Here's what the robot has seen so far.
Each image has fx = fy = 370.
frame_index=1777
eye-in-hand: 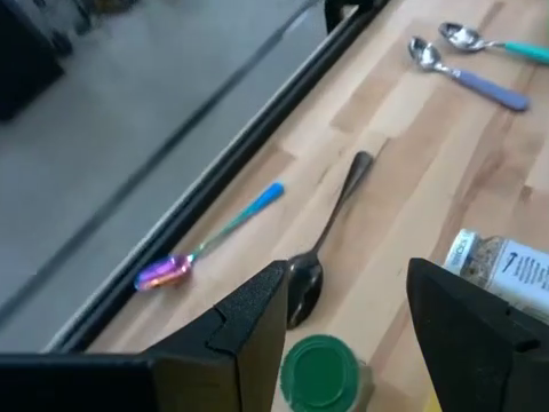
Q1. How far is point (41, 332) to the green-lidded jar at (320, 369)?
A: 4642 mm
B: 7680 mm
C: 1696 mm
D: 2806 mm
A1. C: 1696 mm

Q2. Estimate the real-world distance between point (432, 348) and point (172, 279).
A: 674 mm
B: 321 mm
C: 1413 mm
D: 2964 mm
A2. B: 321 mm

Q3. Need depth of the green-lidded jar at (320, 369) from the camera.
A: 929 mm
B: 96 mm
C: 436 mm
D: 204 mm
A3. D: 204 mm

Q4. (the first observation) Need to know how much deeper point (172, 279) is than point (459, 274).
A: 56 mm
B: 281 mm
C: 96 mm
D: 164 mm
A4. C: 96 mm

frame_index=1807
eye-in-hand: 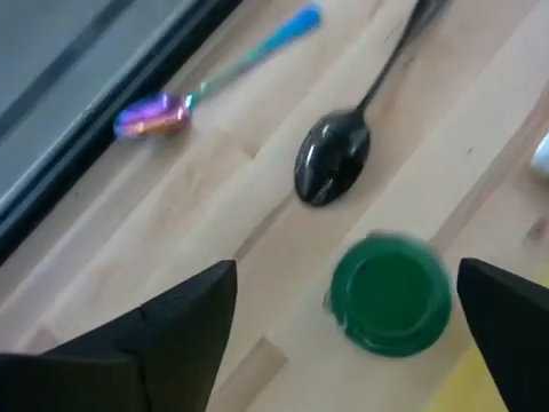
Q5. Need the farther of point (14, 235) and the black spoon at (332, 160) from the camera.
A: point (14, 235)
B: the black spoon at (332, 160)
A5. A: point (14, 235)

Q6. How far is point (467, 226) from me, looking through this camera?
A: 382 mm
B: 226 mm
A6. B: 226 mm

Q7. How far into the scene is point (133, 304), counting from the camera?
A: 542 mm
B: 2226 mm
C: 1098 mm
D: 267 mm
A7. D: 267 mm

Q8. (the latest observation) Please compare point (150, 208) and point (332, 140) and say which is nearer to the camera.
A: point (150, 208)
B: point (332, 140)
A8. B: point (332, 140)

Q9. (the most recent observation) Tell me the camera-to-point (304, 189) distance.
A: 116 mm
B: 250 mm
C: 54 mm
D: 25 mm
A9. B: 250 mm

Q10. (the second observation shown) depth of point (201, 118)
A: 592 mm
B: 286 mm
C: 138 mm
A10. B: 286 mm

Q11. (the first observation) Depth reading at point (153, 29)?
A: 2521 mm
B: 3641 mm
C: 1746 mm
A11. A: 2521 mm

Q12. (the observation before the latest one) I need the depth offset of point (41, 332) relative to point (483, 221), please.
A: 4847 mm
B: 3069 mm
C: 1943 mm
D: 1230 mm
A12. D: 1230 mm

